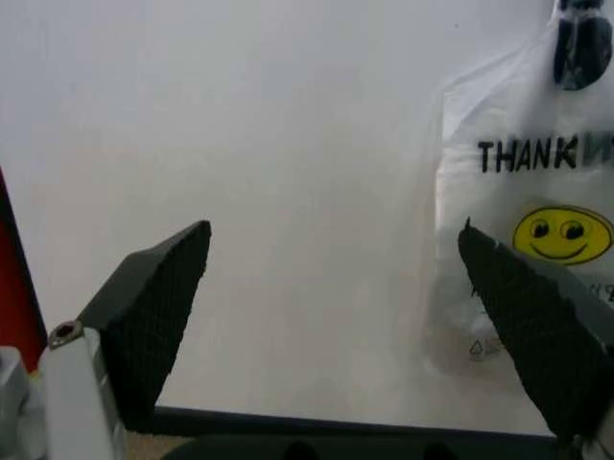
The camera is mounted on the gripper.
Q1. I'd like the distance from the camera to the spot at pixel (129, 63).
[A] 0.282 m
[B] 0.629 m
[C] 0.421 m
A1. C

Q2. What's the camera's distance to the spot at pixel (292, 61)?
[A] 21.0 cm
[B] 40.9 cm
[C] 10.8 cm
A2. B

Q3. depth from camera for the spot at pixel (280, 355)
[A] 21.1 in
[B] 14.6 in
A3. A

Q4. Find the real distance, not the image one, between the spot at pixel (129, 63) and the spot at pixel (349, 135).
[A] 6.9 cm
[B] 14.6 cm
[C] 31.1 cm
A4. C

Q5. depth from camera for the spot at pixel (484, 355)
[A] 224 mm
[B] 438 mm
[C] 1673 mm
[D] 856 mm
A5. B

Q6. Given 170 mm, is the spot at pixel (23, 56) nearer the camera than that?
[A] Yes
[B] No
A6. B

